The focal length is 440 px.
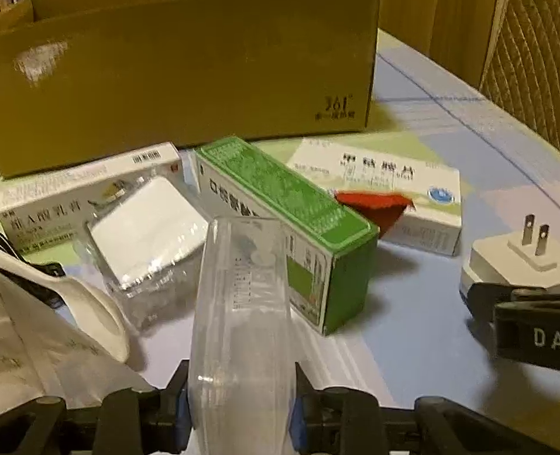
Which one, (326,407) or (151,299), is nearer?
(326,407)

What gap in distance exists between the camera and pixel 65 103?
0.948ft

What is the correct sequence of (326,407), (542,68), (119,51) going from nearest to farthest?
(326,407)
(119,51)
(542,68)

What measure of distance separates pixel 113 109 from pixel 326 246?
213 mm

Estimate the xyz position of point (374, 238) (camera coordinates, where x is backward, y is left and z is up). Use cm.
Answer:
(-18.9, -4.2, -0.4)

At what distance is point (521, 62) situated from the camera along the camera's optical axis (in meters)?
0.794

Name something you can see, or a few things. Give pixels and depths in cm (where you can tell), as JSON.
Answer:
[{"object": "clear packet", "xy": [145, 233]}, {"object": "ointment box", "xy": [75, 197], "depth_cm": 24.8}, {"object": "green carton", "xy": [286, 209]}, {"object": "clear plastic case", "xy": [242, 314]}, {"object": "white medicine box", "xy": [374, 180], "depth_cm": 26.7}, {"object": "white spoon", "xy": [87, 303], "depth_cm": 19.7}]

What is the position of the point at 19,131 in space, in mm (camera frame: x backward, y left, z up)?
(-290, 202, 80)

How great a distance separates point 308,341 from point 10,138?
27.4 centimetres

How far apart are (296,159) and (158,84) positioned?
0.118 m

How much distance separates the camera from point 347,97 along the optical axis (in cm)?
34.7

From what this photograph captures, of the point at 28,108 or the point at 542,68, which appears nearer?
the point at 28,108

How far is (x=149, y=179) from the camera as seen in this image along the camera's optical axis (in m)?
0.239

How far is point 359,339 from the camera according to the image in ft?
0.703

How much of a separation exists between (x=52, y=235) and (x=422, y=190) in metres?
0.238

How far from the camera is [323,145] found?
0.979 feet

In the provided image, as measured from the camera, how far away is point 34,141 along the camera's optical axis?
300 millimetres

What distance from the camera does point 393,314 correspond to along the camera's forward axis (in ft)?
0.747
